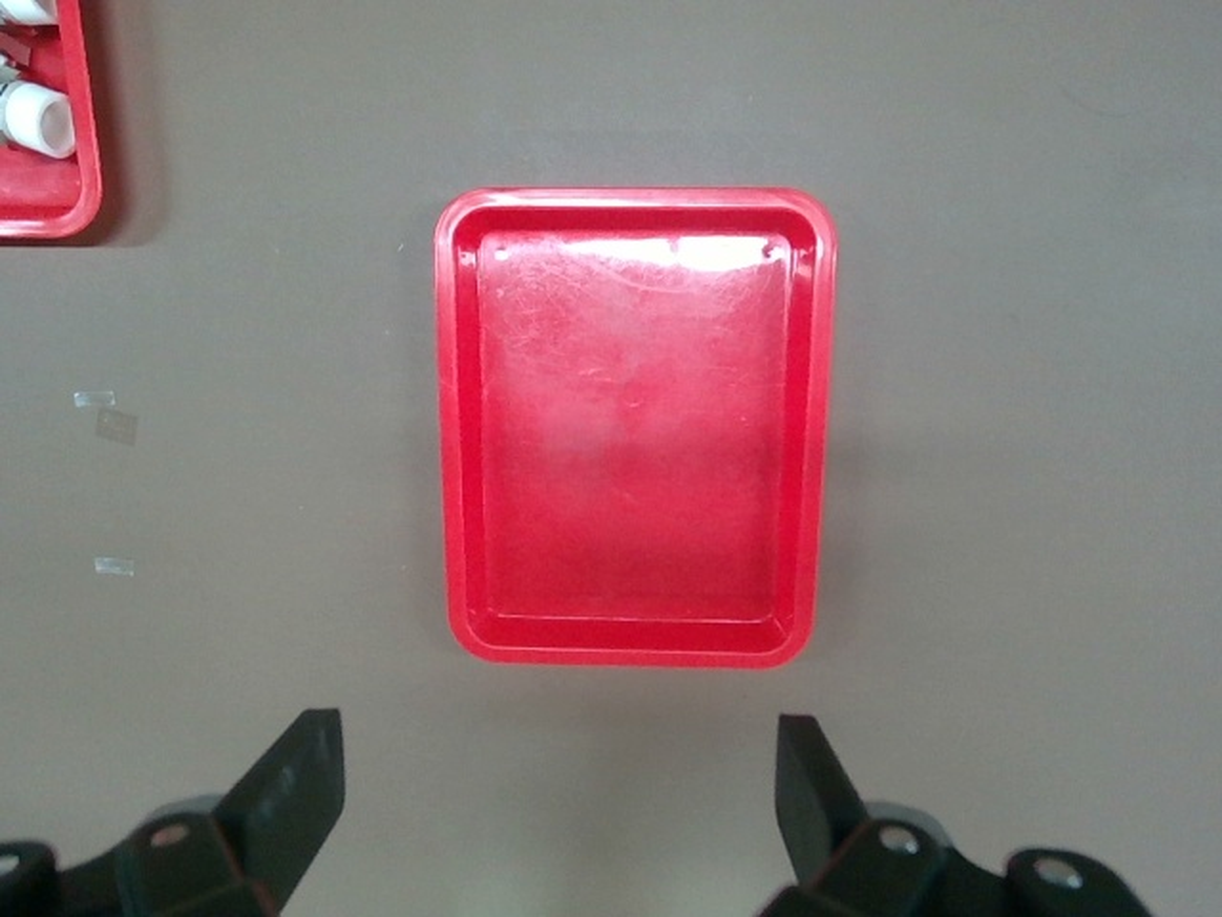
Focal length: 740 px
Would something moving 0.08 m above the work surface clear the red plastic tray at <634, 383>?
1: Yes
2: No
1: Yes
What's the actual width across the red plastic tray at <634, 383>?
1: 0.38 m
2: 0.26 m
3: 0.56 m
2: 0.26 m
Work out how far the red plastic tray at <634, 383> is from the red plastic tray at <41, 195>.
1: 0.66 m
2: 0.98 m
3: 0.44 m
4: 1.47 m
3: 0.44 m
